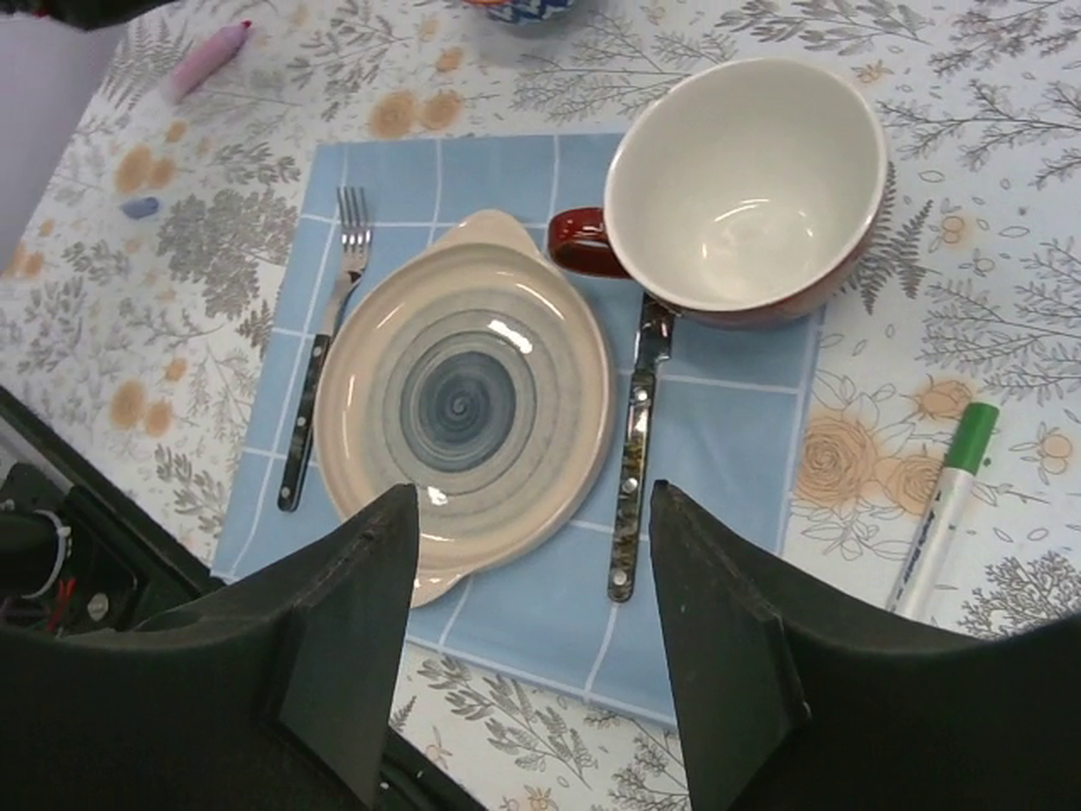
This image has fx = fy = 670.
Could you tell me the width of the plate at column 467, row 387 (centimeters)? I'd estimate 18.1 cm.
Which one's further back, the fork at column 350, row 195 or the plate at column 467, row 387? The fork is deeper.
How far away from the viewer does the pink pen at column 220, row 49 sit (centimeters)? That's 54.9 cm.
